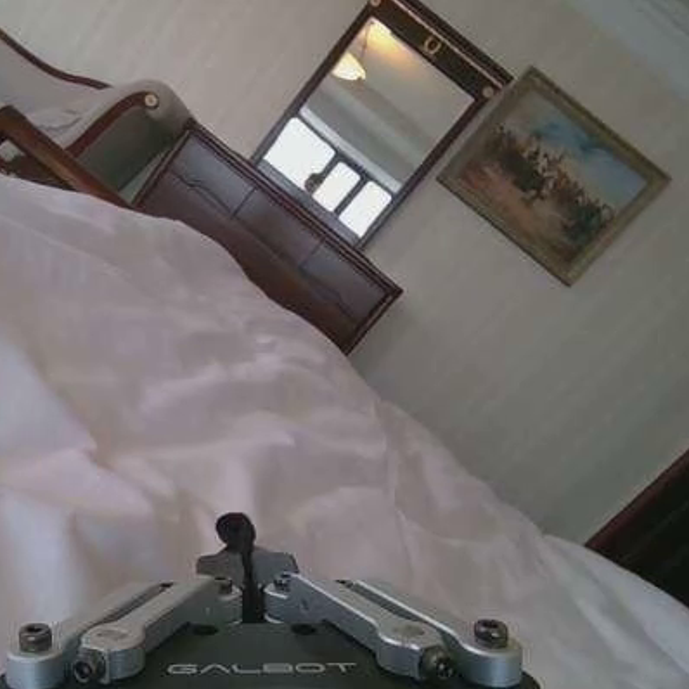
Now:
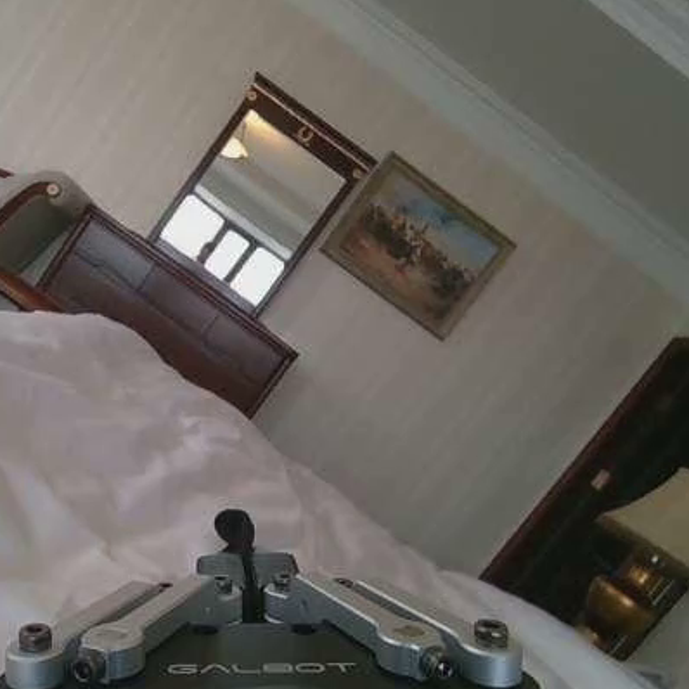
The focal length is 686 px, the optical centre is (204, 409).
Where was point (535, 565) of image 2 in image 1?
[651, 539]
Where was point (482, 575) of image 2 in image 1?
[589, 542]
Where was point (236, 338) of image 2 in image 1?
[336, 270]
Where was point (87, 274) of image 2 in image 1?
[183, 194]
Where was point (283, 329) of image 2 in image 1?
[388, 264]
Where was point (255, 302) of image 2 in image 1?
[360, 233]
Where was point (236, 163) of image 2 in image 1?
[352, 87]
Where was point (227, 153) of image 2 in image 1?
[342, 73]
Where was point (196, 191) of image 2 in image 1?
[305, 115]
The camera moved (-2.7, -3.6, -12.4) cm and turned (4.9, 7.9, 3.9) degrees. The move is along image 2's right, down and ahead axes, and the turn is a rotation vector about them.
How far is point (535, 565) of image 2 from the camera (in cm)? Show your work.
Match in image 1: (651, 539)
Lens distortion: small
Corrected for the turn = (651, 539) rotated by (-4.9, -7.9, -3.9) degrees = (542, 563)
Shift in x = 542 − 535 = 7 px, too small to triangulate
Estimated depth ≈ 345.5 cm
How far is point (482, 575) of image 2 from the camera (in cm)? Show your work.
Match in image 1: (589, 542)
Lens distortion: small
Corrected for the turn = (589, 542) rotated by (-4.9, -7.9, -3.9) degrees = (488, 571)
Shift in x = 488 − 482 = 6 px, too small to triangulate
Estimated depth ≈ 361.2 cm
